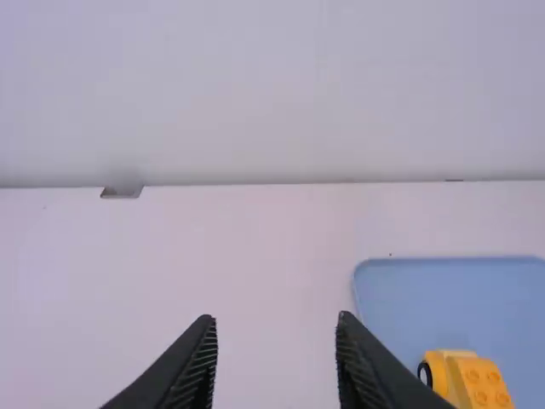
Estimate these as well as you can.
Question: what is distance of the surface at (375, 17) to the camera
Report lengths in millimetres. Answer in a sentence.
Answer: I'd estimate 426 mm.

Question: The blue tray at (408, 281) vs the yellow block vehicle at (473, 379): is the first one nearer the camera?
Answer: Nope

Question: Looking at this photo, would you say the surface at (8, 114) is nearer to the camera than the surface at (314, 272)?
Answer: Nope

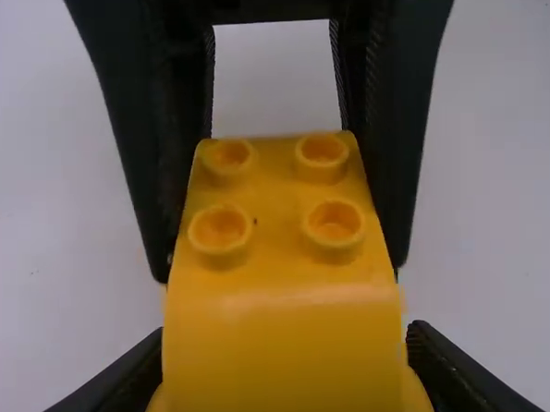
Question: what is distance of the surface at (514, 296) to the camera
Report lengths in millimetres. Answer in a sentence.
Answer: I'd estimate 111 mm.

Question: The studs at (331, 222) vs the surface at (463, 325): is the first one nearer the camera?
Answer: Yep

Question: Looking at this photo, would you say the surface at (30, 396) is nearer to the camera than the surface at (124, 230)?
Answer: Yep

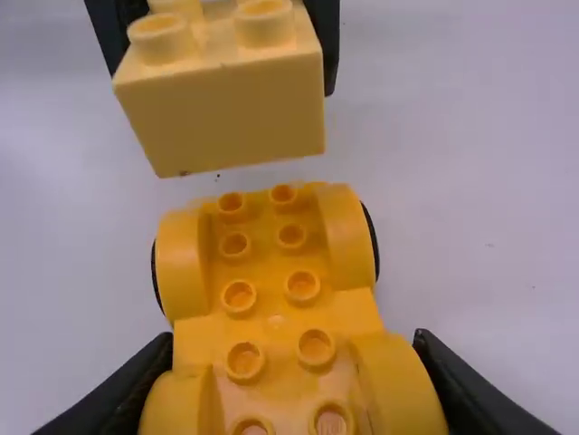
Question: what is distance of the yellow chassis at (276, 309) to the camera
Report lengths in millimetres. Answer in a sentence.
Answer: I'd estimate 87 mm.

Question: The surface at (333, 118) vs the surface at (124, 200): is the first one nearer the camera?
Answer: Nope

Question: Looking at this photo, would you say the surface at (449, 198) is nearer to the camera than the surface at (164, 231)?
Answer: Nope

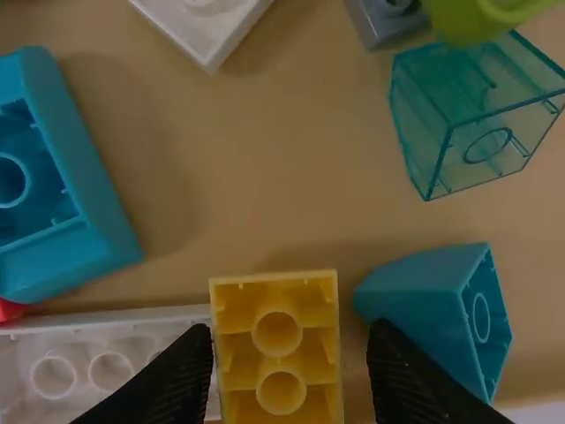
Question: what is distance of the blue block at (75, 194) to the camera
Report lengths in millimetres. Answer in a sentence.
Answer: I'd estimate 82 mm.

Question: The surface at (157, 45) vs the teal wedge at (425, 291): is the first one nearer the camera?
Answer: Nope

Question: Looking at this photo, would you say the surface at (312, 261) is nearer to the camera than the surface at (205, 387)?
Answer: Nope

